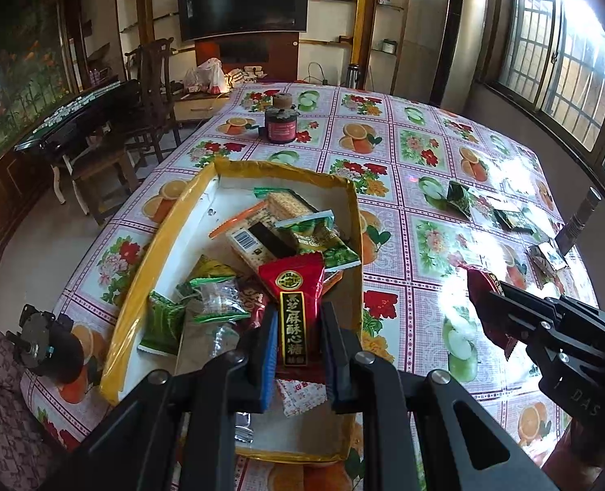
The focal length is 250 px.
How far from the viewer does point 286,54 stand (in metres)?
1.873

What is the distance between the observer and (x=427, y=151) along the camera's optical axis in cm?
42.1

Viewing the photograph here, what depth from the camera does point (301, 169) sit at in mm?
307

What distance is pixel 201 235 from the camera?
272 millimetres

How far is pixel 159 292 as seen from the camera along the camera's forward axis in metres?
0.212

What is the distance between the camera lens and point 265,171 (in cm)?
31.0

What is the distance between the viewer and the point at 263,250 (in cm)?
21.8

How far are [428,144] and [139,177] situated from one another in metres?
1.888

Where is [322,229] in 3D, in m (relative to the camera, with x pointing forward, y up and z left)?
(0.206, 0.013, -0.017)

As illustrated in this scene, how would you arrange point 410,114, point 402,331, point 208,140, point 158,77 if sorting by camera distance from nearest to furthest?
point 402,331 → point 208,140 → point 410,114 → point 158,77

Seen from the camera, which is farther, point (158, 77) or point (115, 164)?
point (115, 164)

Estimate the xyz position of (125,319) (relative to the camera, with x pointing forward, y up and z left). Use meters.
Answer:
(0.161, -0.060, 0.144)

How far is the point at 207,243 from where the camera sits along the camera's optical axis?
0.873 feet

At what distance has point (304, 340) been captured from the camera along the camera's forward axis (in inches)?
4.18

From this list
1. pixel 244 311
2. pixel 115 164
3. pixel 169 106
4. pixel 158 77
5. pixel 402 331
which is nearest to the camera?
pixel 244 311

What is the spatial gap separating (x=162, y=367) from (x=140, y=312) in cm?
5.2

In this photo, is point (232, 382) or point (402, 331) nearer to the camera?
point (232, 382)

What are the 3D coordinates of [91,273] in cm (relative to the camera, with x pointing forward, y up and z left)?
(22.0, -3.2, 25.2)

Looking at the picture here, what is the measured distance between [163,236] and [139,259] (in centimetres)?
6.1

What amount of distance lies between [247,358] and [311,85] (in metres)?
0.647

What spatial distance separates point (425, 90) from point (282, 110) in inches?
85.10

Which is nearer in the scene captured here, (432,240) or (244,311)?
(244,311)

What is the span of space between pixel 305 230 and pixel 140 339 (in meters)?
0.178
